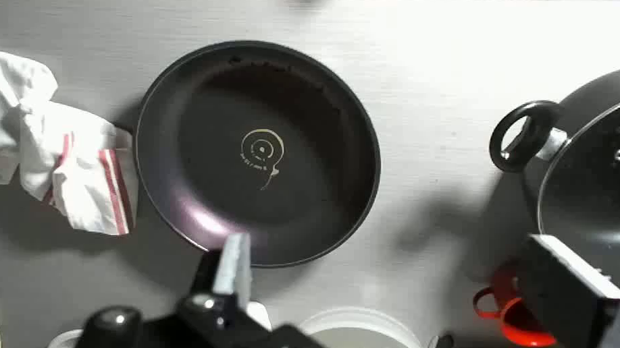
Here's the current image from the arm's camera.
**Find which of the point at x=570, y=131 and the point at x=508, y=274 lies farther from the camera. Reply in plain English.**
I'd go with the point at x=508, y=274.

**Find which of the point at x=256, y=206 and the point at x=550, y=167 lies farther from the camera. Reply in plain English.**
I'd go with the point at x=256, y=206.

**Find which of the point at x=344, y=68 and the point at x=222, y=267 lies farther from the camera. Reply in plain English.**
I'd go with the point at x=344, y=68.

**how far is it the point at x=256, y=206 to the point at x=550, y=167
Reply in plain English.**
I get 36.7 centimetres.

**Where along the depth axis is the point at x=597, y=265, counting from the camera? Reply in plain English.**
I'd estimate 59.3 centimetres.

